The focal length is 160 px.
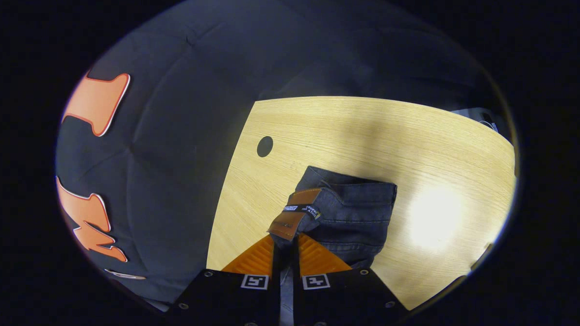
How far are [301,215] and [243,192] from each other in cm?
26.3

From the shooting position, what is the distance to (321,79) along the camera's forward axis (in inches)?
19.60

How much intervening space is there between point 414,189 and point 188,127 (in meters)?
0.455

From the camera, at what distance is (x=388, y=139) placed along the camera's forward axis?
7.94 inches

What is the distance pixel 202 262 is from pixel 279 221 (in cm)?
55.1

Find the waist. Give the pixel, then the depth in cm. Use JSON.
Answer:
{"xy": [303, 198], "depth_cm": 15.6}

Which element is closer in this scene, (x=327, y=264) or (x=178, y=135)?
(x=327, y=264)

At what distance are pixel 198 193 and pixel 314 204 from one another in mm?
357

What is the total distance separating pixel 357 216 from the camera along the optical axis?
0.585 feet

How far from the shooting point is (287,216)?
141 millimetres

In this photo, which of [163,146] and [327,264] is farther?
[163,146]

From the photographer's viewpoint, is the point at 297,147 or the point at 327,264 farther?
the point at 297,147

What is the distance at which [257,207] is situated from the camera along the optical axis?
320mm

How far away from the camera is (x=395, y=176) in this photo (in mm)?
181

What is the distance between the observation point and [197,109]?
0.308 meters

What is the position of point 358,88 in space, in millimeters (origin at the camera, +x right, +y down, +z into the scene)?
(296, -363, 551)

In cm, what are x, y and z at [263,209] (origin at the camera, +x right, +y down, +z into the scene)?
(-5.4, 11.0, 30.8)

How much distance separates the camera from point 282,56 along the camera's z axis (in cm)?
37.7
